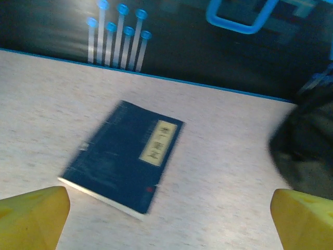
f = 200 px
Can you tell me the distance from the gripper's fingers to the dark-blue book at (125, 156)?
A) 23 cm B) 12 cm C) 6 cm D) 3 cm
A) 23 cm
